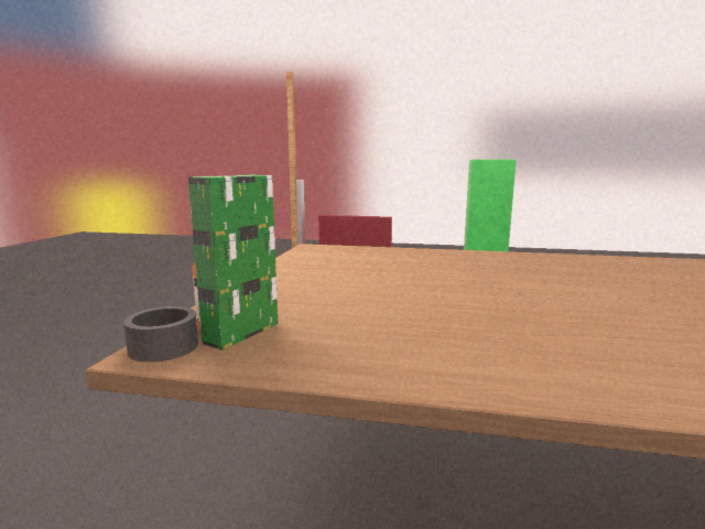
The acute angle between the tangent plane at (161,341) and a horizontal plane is 90°.
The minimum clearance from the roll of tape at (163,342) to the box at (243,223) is 6 mm.
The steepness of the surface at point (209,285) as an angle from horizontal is 90°.
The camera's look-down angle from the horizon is 13°.
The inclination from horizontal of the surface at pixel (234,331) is 90°.
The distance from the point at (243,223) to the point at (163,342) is 199 mm.
